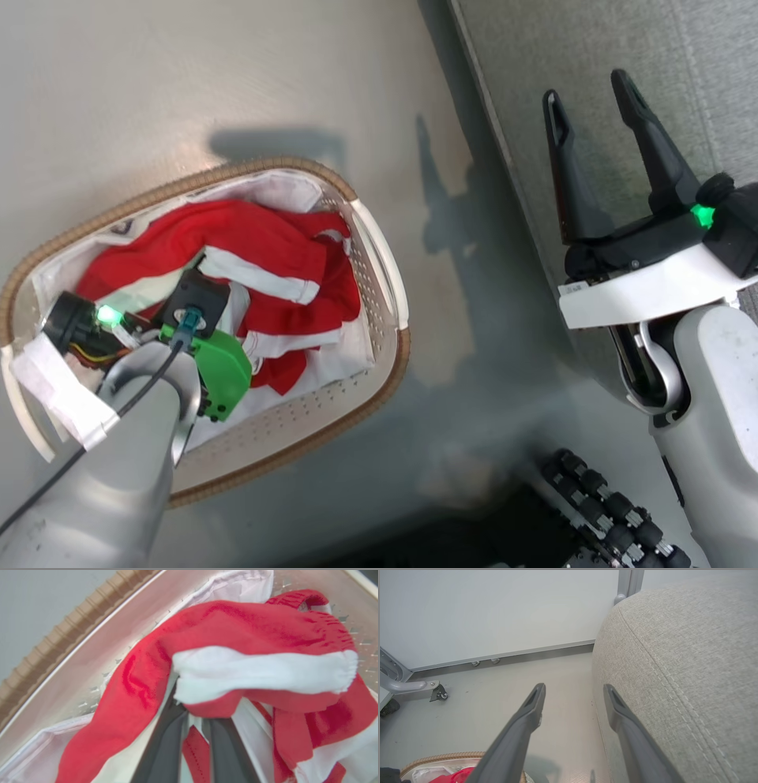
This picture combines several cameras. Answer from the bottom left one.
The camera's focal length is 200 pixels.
How much distance separates the camera from the point at (178, 595)? Reply in plain English.
Answer:
Close to 0.170 m.
Work out how far the point at (215, 588) is from the camera's viewpoint. Reply in plain English.
Answer:
Close to 0.175 m.
Depth of the point at (128, 630) from the viewer? Reply in plain English.
Answer:
It's 0.158 m away.
Determine whether the point at (20, 712) or the point at (234, 583) is closer to the camera. Reply in plain English.
Answer:
The point at (20, 712) sits closer.
How far from the camera would you say the point at (37, 734) is? Reply in plain English.
Answer:
Maybe 0.135 m.
Looking at this photo, what's the depth of the point at (14, 704)? Reply in plain English.
Answer:
Around 0.118 m.
